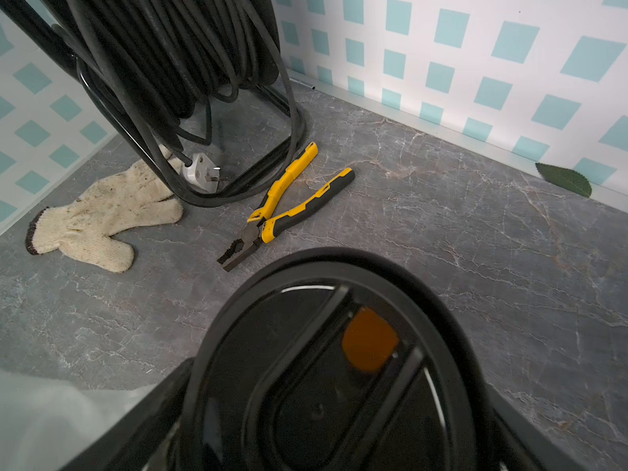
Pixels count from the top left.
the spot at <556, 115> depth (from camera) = 10.0 inches
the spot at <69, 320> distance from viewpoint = 12.2 inches
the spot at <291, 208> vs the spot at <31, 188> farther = The spot at <31, 188>
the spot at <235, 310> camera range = 3.0 inches
